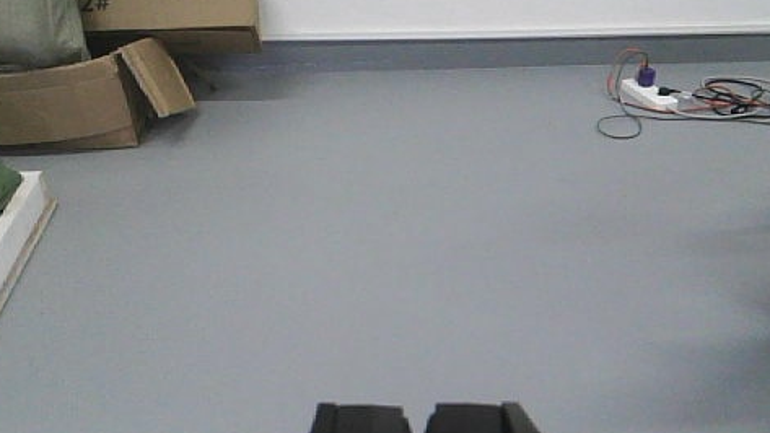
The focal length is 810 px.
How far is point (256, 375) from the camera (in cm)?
147.4
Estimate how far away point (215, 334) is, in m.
1.570
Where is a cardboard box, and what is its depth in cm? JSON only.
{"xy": [199, 7], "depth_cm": 232.2}
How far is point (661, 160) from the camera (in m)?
2.235
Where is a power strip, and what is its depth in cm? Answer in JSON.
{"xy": [643, 96], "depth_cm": 254.9}
